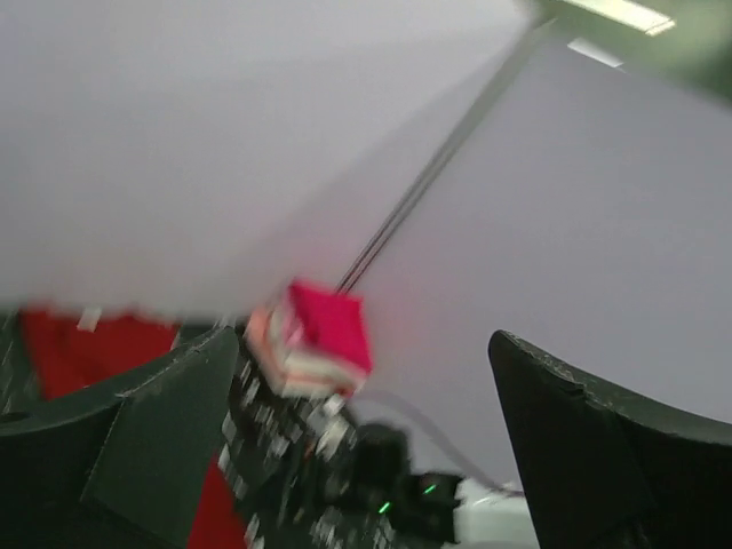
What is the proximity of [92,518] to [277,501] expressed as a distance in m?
0.560

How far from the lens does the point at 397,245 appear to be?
111.7 cm

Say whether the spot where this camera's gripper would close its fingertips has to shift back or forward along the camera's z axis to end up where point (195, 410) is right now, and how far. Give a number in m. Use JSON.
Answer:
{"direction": "back", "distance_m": 0.039}

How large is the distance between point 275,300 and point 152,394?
3.394 ft

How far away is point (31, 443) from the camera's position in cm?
5.6

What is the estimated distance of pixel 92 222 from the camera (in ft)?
2.325

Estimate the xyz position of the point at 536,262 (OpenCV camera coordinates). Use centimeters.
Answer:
(34.5, -3.3, 90.8)

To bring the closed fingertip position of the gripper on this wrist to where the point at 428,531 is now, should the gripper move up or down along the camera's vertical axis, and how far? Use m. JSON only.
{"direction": "down", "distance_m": 0.284}

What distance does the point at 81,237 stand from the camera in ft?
2.347

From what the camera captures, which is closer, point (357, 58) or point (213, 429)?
point (213, 429)

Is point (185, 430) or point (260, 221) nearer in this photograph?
point (185, 430)

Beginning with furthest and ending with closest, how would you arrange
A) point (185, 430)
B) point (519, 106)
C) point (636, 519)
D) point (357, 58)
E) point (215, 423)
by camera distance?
1. point (519, 106)
2. point (357, 58)
3. point (215, 423)
4. point (185, 430)
5. point (636, 519)

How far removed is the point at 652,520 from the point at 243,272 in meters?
0.968

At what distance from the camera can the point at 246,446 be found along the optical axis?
0.819 m

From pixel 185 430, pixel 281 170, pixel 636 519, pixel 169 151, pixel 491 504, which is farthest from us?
pixel 281 170

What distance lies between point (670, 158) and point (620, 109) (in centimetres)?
14.3

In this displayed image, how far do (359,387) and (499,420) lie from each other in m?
0.336

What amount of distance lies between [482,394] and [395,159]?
0.545 metres

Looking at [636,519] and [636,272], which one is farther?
[636,272]

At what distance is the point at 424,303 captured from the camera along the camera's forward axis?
104.9cm

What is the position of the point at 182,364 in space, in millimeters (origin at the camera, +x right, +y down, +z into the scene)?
(-43, 20, 104)

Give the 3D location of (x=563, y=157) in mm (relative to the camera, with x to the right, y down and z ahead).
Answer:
(402, -250, 911)

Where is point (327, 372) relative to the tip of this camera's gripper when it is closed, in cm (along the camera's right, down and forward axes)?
(-8.9, 19.3, 86.2)

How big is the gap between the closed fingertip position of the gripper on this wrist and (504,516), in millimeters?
481

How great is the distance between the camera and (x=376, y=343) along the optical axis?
3.656 feet

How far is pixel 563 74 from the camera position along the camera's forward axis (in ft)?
3.089

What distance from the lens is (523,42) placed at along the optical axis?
0.971 metres
